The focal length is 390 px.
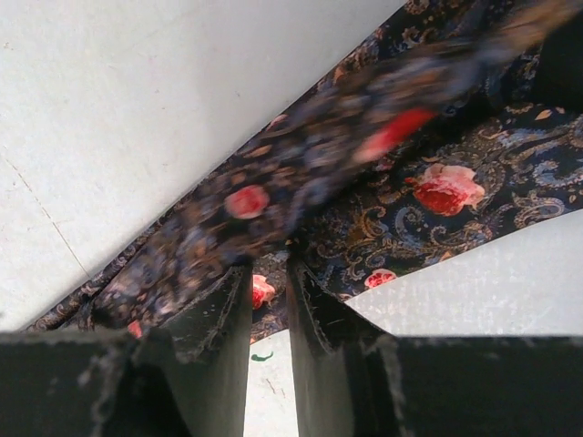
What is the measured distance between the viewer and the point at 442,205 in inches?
4.95

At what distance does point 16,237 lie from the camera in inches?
7.17

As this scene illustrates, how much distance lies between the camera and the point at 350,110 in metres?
0.12

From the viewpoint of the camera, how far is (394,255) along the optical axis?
0.447 feet

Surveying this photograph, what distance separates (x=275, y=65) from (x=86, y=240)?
0.12 m

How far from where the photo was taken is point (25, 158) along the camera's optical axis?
0.16m

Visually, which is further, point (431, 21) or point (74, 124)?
point (74, 124)

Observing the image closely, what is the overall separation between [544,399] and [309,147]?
0.10m

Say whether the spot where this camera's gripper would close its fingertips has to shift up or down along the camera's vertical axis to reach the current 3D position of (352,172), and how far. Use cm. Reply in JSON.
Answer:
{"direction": "up", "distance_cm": 3.2}

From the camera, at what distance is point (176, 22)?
0.12m

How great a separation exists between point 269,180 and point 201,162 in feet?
0.09

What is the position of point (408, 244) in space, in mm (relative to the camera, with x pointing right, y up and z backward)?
(39, -9, -134)

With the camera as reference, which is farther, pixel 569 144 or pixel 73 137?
pixel 73 137

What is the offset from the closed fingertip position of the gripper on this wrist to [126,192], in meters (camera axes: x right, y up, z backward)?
(-0.058, 0.029, -0.006)

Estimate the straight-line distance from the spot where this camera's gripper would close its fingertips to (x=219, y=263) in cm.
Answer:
1.9

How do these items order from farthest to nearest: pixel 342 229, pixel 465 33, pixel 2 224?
pixel 2 224 → pixel 342 229 → pixel 465 33

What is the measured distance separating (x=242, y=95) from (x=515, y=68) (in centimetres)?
7.8

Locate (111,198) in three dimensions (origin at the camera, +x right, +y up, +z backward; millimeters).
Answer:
(-75, 8, -158)

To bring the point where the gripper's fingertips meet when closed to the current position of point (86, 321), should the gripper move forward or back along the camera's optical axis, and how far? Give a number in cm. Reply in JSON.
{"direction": "forward", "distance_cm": 4.1}

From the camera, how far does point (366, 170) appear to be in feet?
0.41

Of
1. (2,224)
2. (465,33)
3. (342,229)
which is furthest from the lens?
(2,224)

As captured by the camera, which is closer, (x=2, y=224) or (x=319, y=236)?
(x=319, y=236)

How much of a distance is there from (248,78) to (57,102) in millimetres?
77

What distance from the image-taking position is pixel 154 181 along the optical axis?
150 millimetres

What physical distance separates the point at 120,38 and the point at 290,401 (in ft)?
0.56

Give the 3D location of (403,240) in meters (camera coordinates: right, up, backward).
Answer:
(0.037, -0.007, -0.133)

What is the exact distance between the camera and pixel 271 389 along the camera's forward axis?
0.19 meters
